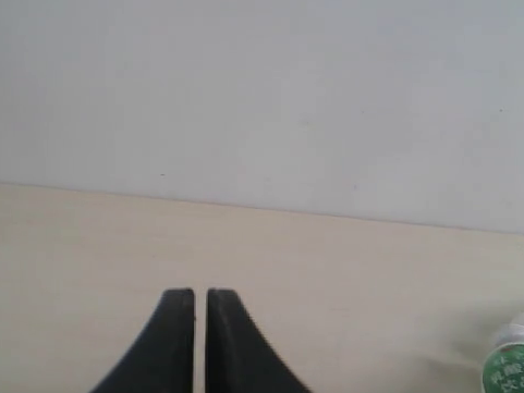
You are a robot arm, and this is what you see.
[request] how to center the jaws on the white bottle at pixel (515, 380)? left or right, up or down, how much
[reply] Right 21cm, then down 18cm.
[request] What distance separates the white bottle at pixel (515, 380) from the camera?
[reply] Approx. 37cm.
